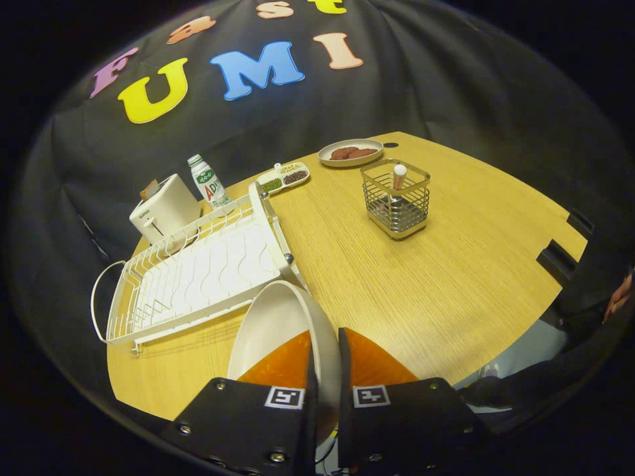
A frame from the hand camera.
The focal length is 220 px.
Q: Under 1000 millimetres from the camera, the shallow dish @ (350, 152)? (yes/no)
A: yes
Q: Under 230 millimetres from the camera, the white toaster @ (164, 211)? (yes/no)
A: no
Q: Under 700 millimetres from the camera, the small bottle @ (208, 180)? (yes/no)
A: yes
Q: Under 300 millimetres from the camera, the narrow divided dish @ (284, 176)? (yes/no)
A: no
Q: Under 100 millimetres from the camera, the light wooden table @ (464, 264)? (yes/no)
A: no
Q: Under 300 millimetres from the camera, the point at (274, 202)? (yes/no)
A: no
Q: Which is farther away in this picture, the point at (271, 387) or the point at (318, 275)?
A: point at (318, 275)
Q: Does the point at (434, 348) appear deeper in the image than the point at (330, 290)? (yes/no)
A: no
